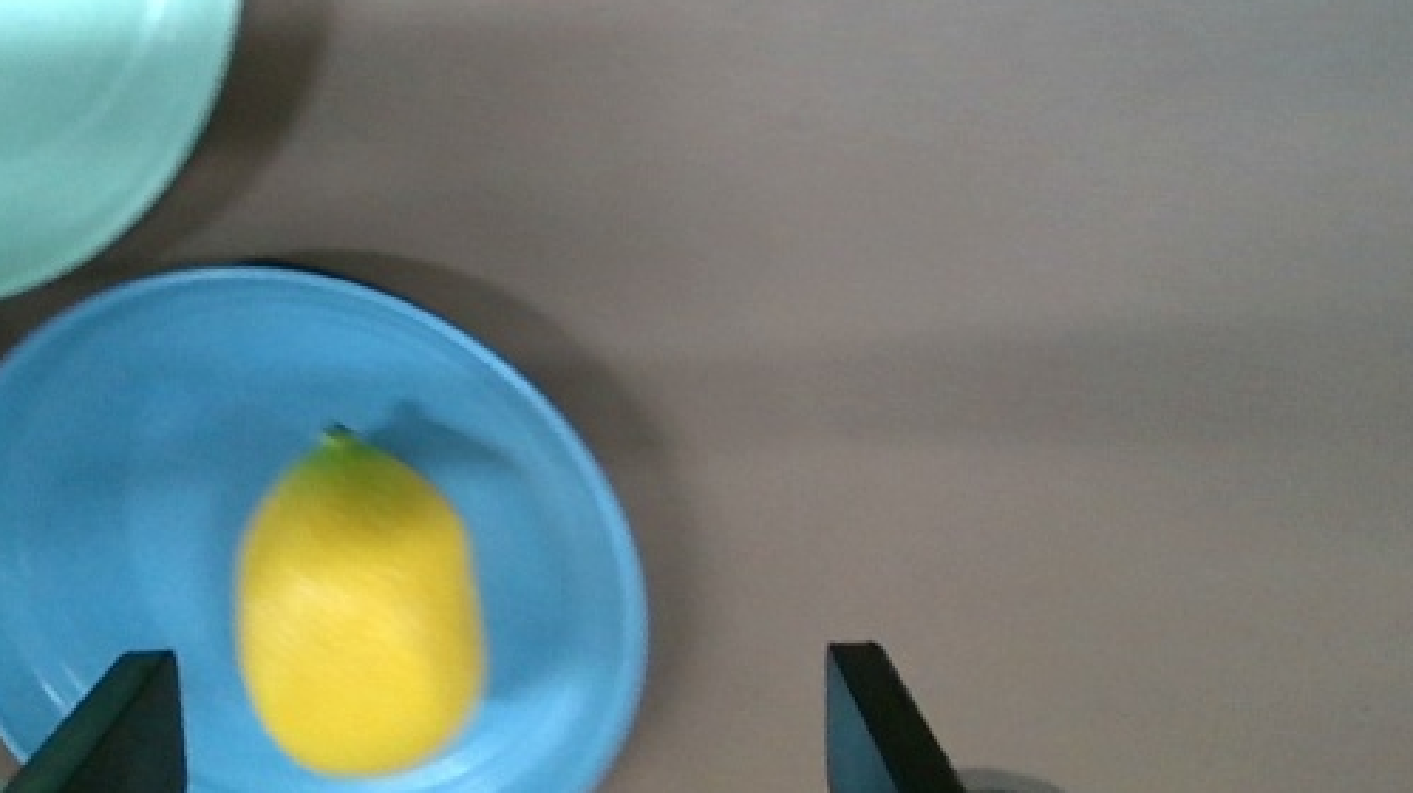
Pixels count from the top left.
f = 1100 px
Question: Quick check: width of the lemon?
Answer: 0.06 meters

